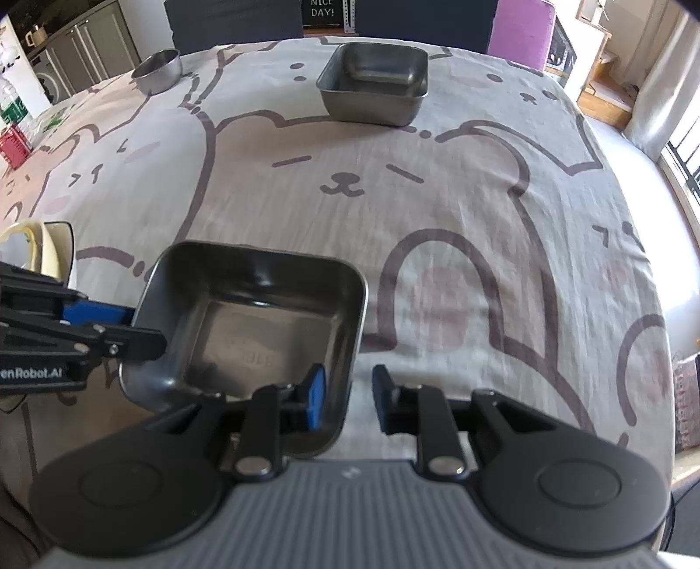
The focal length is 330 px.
Work out how far the round steel bowl at pixel x=158, y=70 is from the camera's viewpoint. [mm]
Around 317 mm.
which is deeper the square steel tray at pixel x=258, y=315 or the spot at x=223, y=137
The spot at x=223, y=137.
Relative to the spot at x=70, y=306, how far back does the spot at x=172, y=321 sit? [mm]
Around 44 mm.
I'm checking: the spot at x=192, y=237 further than 130 mm from the camera? (Y/N)
Y.
